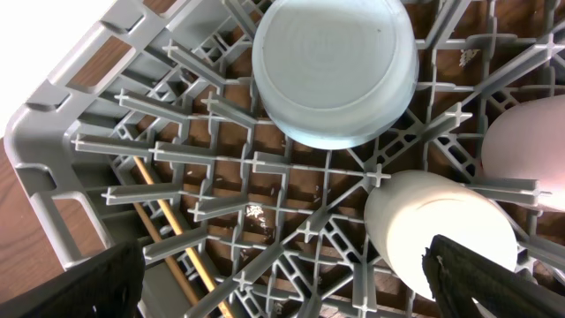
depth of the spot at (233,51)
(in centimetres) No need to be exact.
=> 28
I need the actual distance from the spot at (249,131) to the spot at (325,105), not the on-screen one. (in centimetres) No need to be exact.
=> 11
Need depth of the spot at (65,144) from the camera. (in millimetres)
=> 272
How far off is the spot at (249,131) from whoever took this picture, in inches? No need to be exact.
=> 10
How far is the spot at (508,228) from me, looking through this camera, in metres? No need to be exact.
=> 0.13
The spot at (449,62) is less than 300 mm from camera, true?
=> yes
